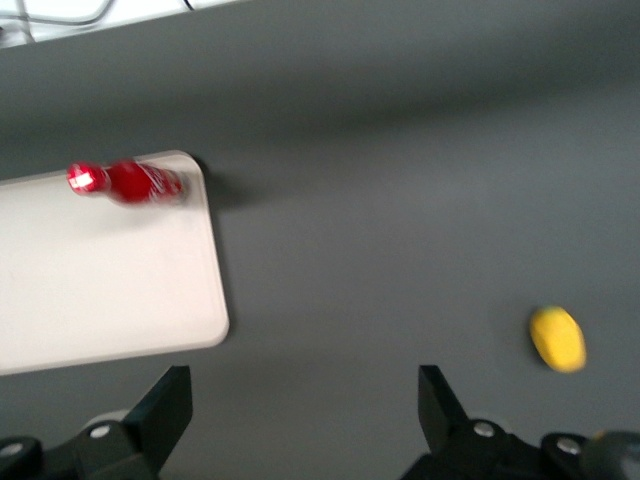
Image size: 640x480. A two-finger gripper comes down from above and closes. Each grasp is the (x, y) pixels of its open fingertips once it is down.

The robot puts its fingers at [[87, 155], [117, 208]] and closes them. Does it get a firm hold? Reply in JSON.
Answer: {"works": true}

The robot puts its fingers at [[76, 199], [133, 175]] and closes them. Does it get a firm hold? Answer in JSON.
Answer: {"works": true}

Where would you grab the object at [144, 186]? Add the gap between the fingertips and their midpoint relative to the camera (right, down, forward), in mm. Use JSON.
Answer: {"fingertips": [[110, 208], [114, 158]], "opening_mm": 50, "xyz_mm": [-212, -57, 382]}

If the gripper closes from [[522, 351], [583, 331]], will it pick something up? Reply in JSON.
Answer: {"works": true}

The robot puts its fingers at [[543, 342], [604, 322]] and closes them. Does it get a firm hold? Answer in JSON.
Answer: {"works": false, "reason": "finger_hits_object"}

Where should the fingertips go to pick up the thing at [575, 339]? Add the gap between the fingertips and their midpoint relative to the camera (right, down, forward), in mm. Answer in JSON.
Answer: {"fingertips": [[536, 362], [569, 307]], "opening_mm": 86, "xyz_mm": [306, 128, 513]}

